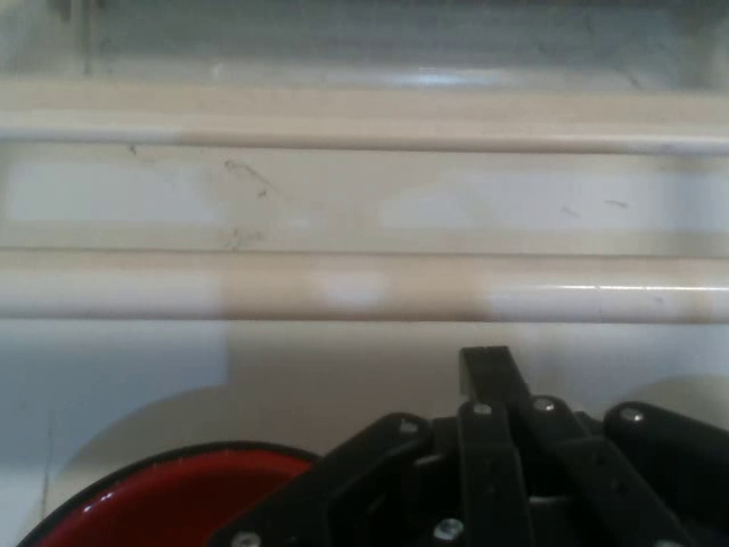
- How much distance lies between the surface at (x=55, y=160) and the surface at (x=14, y=424), point to point? I need it in centimeters.
- I'd say 13.4 centimeters.
- How much distance lies between the surface at (x=0, y=163) and the surface at (x=314, y=128), point to point? I need it in centimeters.
- I'd say 23.9 centimeters.
- How much distance lies between the surface at (x=319, y=267) and the surface at (x=122, y=299), point to point? I need it in centimeters.
- I'd say 5.2 centimeters.
- Please report the distance between the lens and the surface at (x=0, y=163). I need it in centimeters.
- I'd say 34.2 centimeters.
- What's the camera depth reading for the surface at (x=319, y=267)? I need it in centimeters.
- Roughly 18.6 centimeters.
- The surface at (x=122, y=299) — depth? I need it in centimeters.
- It's roughly 18.0 centimeters from the lens.
